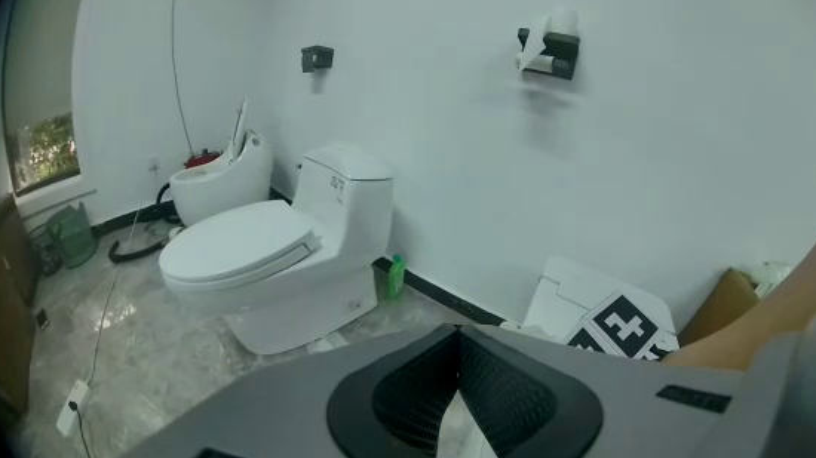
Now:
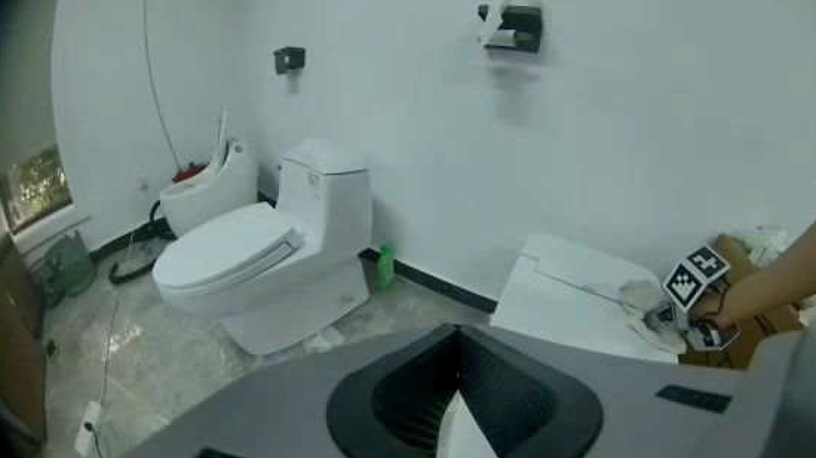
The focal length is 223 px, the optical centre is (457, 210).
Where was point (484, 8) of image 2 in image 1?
[524, 31]
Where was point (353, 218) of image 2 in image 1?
[373, 226]
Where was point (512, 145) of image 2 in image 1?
[537, 168]
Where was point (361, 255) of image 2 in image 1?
[374, 263]
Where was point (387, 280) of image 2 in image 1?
[396, 290]
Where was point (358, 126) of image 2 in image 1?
[382, 133]
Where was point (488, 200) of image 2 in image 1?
[508, 219]
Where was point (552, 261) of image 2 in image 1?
[571, 285]
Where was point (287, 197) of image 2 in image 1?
[304, 198]
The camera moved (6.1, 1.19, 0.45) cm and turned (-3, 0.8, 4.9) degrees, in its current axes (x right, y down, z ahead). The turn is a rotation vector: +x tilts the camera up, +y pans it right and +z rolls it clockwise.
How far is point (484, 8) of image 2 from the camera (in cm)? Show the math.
Match in image 1: (524, 31)
Lens distortion: too large to triangulate
Depth by eye ~ 49.9 cm
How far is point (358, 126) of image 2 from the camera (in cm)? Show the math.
Match in image 1: (382, 133)
Lens distortion: too large to triangulate
Depth by eye ~ 91.2 cm
